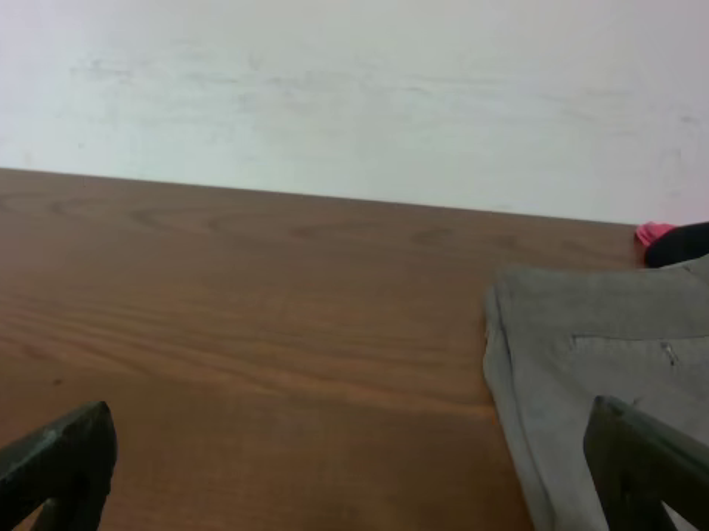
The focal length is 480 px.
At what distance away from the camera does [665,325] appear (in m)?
0.366

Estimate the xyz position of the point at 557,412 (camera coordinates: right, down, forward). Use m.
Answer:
(0.137, 0.099, 0.324)

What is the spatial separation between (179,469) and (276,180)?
413 millimetres

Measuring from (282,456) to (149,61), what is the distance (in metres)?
0.497

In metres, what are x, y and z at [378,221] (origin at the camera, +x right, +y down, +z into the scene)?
(0.028, -0.051, 0.566)

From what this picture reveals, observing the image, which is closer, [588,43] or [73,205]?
[588,43]

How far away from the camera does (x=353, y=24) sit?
0.515 meters

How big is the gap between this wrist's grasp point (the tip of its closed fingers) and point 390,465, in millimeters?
208

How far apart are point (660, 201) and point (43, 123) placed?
30.97 inches

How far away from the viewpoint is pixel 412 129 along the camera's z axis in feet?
1.847

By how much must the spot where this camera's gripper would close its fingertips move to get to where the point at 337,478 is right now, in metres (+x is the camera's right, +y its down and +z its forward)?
(-0.008, 0.088, 0.179)

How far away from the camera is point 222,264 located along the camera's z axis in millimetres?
470

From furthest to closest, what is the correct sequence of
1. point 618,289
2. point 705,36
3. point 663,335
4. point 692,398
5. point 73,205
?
point 73,205, point 705,36, point 618,289, point 663,335, point 692,398

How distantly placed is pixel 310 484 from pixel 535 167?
1.478 ft

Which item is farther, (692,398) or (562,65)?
(562,65)

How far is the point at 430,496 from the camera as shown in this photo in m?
0.268

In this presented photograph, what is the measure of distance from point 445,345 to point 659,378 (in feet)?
0.474

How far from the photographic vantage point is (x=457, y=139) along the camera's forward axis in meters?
0.563

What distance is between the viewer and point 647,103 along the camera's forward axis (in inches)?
20.47

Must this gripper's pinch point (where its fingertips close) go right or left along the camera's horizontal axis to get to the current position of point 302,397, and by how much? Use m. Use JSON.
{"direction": "left", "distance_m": 0.034}

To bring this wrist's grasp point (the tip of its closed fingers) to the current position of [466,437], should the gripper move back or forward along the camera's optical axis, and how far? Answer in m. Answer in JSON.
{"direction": "forward", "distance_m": 0.210}

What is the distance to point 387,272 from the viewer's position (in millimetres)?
472

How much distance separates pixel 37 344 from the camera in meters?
0.359

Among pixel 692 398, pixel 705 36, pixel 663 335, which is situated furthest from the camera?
pixel 705 36

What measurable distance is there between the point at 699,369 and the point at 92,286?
1.590 feet

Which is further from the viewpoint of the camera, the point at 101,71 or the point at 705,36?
the point at 101,71

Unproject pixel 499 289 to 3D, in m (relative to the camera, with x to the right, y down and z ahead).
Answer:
(0.136, 0.023, 0.451)
